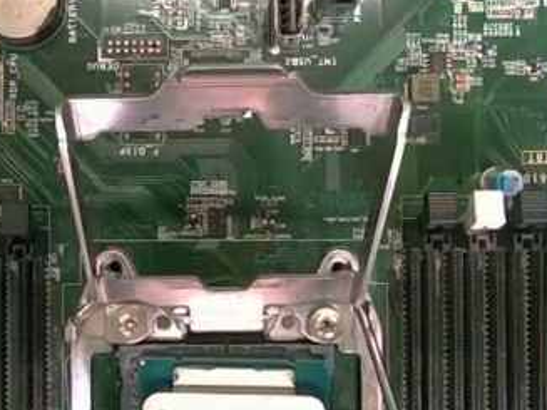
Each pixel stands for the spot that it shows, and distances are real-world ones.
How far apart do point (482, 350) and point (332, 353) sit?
36 mm

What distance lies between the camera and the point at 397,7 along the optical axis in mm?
168

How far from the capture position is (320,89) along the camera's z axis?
0.549 ft

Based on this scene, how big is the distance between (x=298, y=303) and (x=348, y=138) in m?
0.042

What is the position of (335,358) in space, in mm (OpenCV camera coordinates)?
(14, 37, 164)

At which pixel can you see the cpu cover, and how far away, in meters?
(231,107), 0.161 meters

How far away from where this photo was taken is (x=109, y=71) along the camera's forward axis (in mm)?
160

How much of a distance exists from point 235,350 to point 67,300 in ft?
0.139

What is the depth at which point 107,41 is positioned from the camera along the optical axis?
160 mm

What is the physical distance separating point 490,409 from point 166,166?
0.098m

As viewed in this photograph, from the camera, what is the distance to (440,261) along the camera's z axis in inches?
6.59

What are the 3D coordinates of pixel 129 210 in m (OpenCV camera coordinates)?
(-0.035, 0.001, 0.161)

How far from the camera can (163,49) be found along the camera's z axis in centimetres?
16.2

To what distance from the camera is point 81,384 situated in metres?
0.159

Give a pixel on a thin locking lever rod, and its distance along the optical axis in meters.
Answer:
(387, 390), 0.167 meters

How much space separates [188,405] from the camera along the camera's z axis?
0.152 meters
